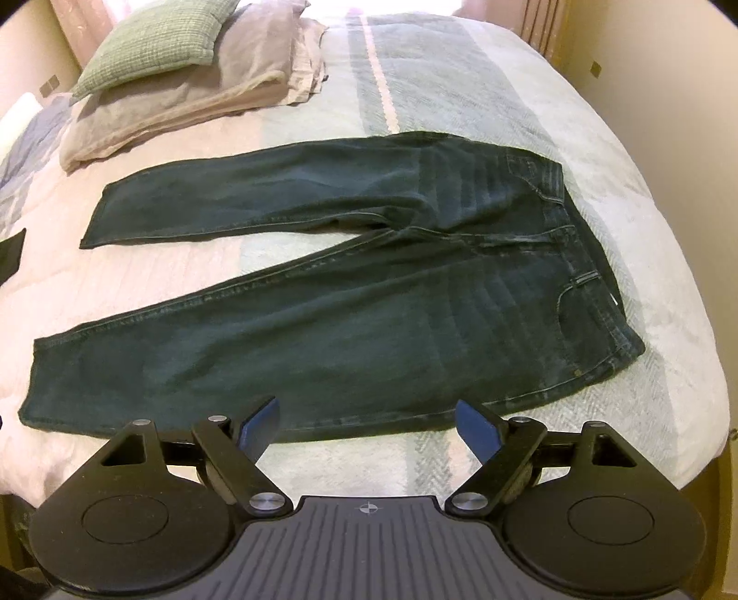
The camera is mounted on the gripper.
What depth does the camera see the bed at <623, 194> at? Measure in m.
approximately 0.471 m
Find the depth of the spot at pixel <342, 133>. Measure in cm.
approximately 58.4 cm
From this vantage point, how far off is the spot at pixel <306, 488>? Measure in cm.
approximately 33.7 cm
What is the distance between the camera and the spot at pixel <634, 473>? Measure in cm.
approximately 5.4 cm
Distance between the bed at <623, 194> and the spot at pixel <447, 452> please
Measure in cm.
approximately 56.2 cm
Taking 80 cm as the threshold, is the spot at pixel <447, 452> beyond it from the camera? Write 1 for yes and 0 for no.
0
